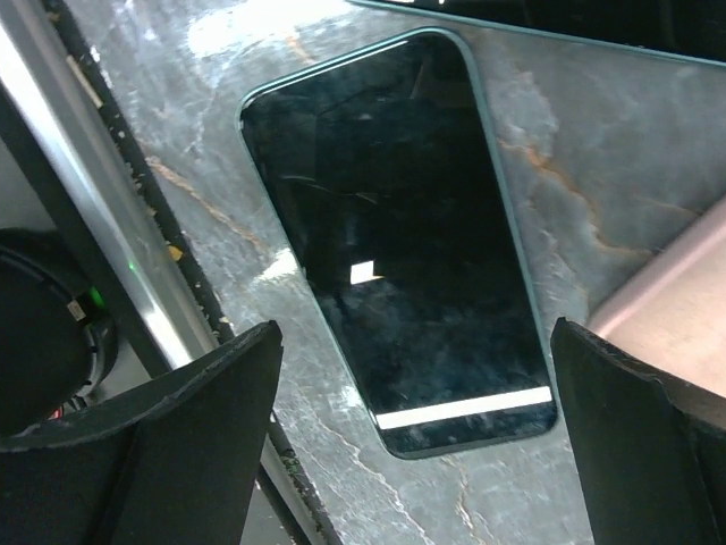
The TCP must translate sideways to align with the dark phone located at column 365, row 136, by 1.5 cm left.
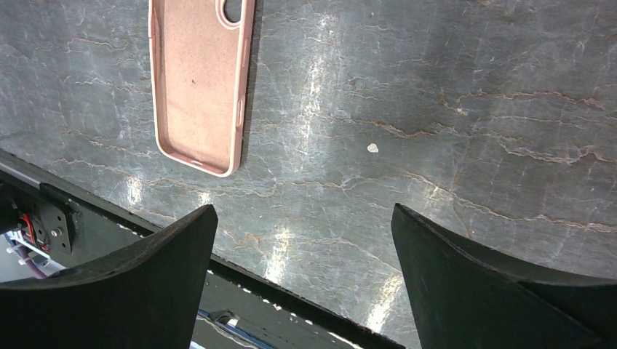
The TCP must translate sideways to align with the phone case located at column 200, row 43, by 7.1 cm left.
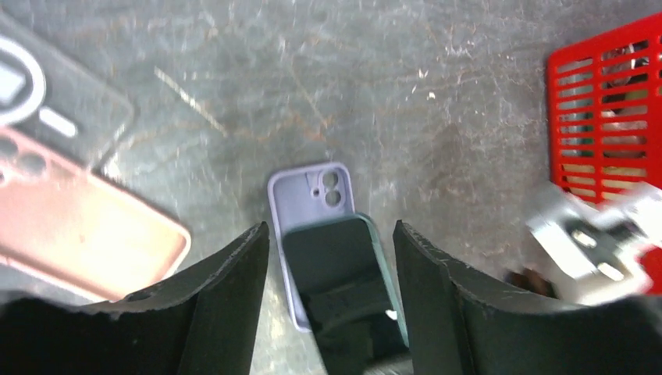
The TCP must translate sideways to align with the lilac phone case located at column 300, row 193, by 3.1 cm left.
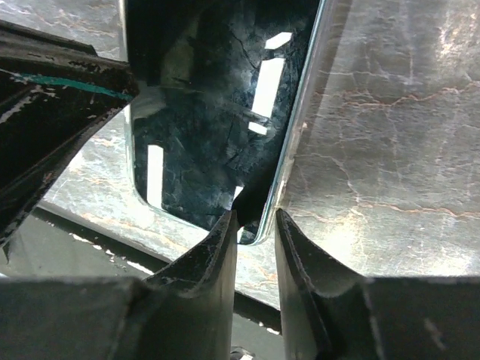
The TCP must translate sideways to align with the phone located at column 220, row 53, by 1.2 cm left.
